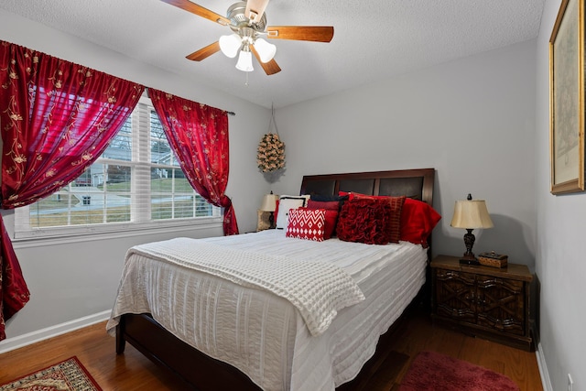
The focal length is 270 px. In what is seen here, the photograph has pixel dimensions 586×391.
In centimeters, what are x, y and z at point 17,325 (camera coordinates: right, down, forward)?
(-220, 104, 216)

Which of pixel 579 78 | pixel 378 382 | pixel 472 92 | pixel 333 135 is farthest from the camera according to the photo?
pixel 333 135

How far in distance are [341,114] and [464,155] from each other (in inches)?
62.9

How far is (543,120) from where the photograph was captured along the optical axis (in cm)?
203

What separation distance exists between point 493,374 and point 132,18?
12.3ft

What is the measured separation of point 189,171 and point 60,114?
128 centimetres

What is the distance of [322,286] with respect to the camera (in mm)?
1268

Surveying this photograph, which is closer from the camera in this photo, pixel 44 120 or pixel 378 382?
pixel 378 382

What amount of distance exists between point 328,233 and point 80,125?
2500 mm

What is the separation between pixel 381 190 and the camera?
3.18 metres

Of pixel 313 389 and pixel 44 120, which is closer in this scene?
pixel 313 389

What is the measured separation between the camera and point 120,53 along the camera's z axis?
2732mm

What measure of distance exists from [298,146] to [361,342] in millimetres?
3130

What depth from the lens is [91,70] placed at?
2492 mm

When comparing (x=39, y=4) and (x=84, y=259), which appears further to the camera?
(x=84, y=259)

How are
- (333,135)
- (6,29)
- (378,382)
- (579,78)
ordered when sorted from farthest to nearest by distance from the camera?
(333,135) > (6,29) > (378,382) > (579,78)

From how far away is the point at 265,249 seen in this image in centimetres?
209

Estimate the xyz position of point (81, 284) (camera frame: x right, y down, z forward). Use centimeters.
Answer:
(-196, 82, 250)

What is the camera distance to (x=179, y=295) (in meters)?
1.57

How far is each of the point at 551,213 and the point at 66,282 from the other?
12.2 ft

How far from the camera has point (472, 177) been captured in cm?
276

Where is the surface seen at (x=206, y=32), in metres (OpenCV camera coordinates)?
(-0.76, -1.43, 2.37)

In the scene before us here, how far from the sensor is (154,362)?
1.75 meters
